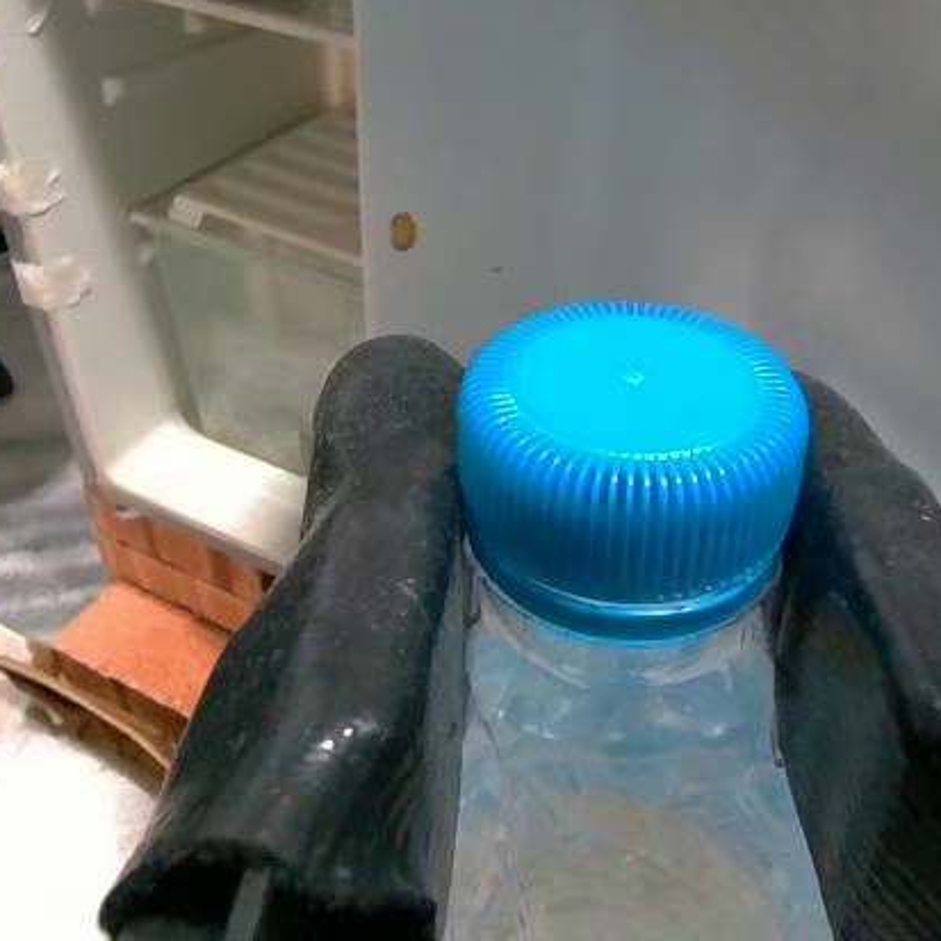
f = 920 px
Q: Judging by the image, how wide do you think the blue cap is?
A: The span of the blue cap from edge to edge is 2.6cm.
